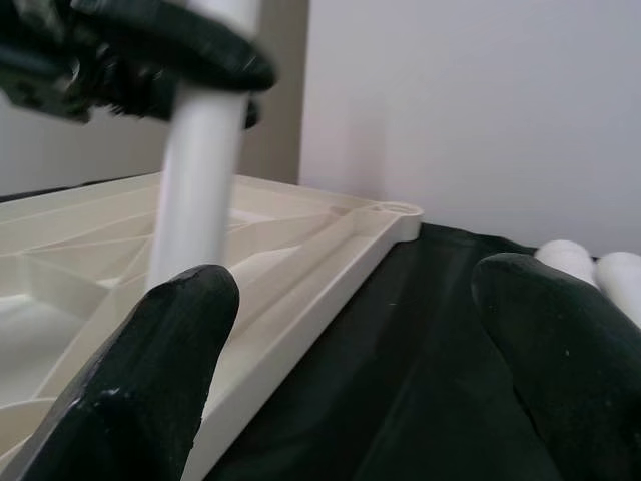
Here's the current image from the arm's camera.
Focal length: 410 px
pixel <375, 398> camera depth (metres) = 0.209
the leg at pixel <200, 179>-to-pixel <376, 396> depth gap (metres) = 0.058
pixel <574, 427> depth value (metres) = 0.064
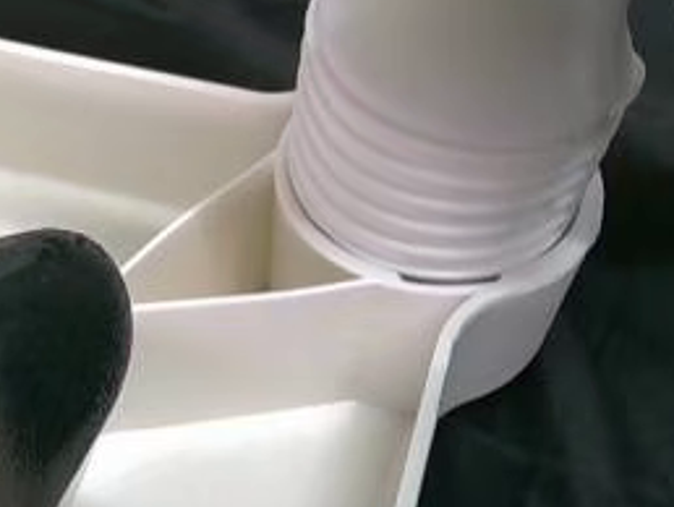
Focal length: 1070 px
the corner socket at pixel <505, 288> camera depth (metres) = 0.158
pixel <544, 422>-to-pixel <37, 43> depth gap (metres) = 0.044
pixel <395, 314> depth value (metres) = 0.154
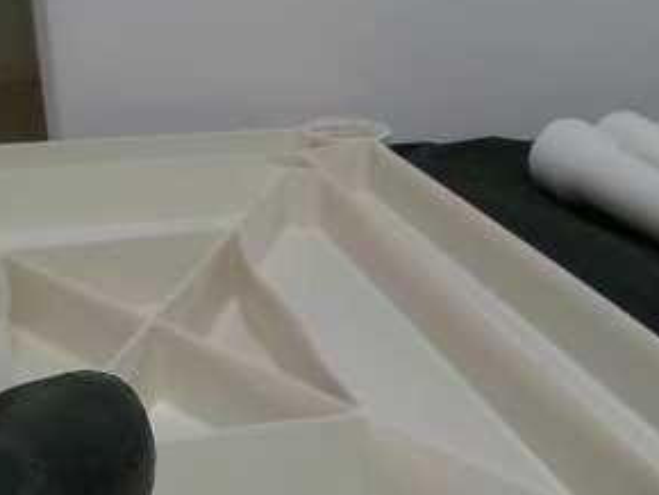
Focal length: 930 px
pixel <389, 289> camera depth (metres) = 0.415
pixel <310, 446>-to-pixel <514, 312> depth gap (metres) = 0.104
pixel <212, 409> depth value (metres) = 0.316
